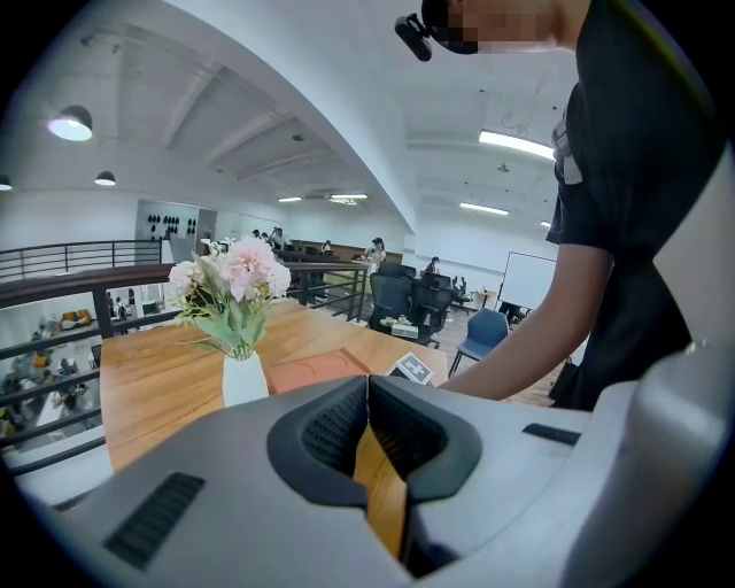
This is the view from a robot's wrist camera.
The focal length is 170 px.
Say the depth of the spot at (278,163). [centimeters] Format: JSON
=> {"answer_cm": 375.9}
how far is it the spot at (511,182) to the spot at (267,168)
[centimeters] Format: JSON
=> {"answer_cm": 646.6}
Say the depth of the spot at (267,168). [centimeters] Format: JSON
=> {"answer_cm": 397.2}
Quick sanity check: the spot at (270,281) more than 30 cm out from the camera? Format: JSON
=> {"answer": false}
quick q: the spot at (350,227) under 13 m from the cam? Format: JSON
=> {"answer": true}
